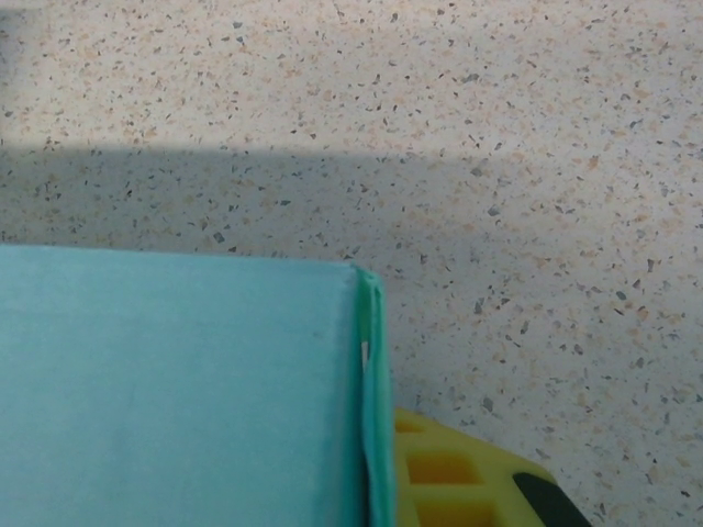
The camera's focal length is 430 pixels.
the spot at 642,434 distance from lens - 5 inches.
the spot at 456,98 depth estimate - 7 inches.
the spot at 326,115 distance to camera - 7 inches.
